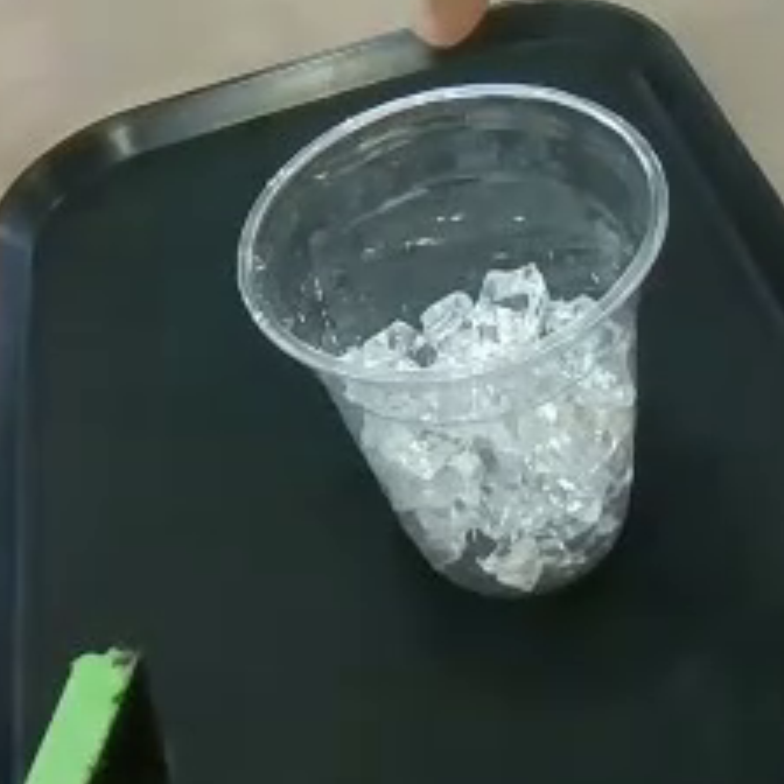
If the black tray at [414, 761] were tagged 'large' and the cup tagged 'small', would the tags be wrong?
no
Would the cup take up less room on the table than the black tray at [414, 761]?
yes
